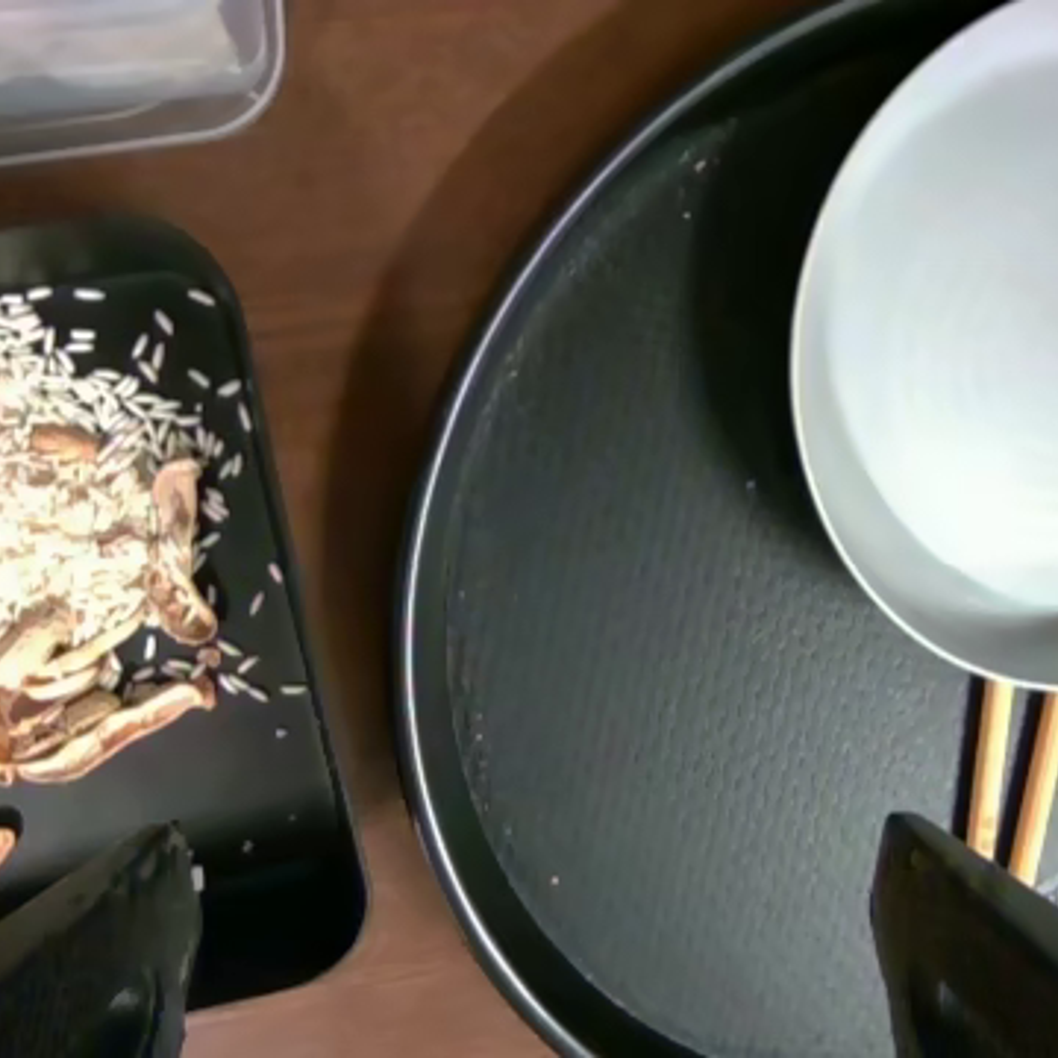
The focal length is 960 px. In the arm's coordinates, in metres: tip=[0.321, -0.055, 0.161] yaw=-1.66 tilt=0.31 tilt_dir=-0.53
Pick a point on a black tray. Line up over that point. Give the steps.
Black tray: at (274, 809)
Where the gripper would land: (455, 550)
Error right in the image ~ -0.051 m
Error up in the image ~ -0.074 m
Image right, in the arm's axes = (cos(yaw), sin(yaw)) = (cos(-1.66), sin(-1.66)) = (-0.089, -0.996)
Image up, in the arm's axes = (-sin(yaw), cos(yaw)) = (0.996, -0.089)
Move = error right * image right + error up * image up = -0.051 * (-0.089, -0.996) + (-0.074) * (0.996, -0.089) = (-0.069, 0.057) m
New position = tip + move = (0.321, -0.055) + (-0.069, 0.057) = (0.252, 0.002) m
Distance to move = sqrt((-0.069)**2 + 0.057**2) = 0.089 m
Lined up before moving (within 0.02 m)? 0.089 >= 0.02, so no
